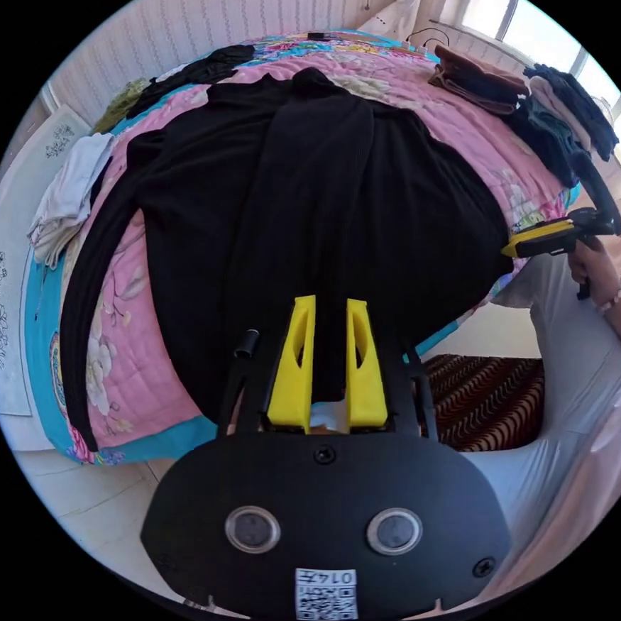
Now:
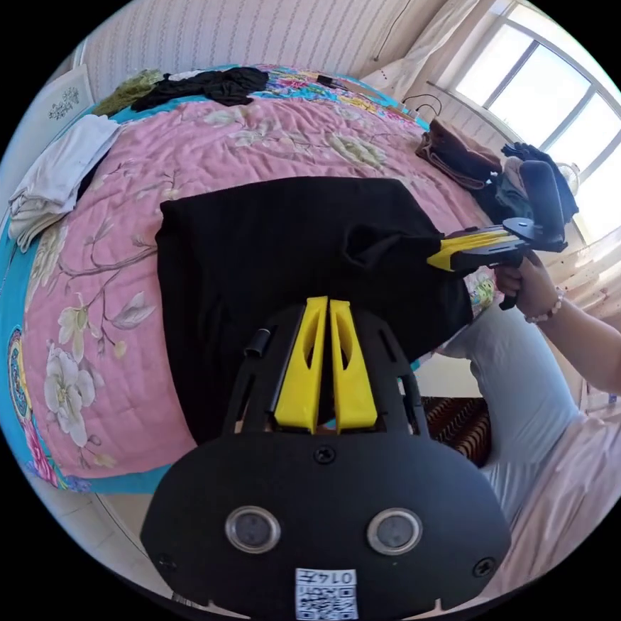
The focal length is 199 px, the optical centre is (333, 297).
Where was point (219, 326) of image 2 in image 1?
[200, 278]
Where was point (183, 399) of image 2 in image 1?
[174, 357]
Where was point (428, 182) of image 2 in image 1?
[445, 106]
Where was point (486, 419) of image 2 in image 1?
[540, 384]
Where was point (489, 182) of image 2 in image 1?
[518, 105]
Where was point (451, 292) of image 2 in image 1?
[489, 218]
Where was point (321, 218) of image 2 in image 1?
[305, 149]
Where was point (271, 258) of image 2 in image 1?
[249, 200]
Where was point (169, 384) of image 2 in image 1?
[164, 344]
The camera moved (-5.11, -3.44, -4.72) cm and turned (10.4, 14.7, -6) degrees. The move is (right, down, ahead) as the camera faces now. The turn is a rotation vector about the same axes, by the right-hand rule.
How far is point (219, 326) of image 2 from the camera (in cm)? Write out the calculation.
Match in image 1: (200, 278)
Lens distortion: too large to triangulate
Estimated depth ≈ 17.6 cm
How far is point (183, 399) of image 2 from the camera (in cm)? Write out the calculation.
Match in image 1: (174, 357)
Lens distortion: too large to triangulate
Estimated depth ≈ 14.5 cm
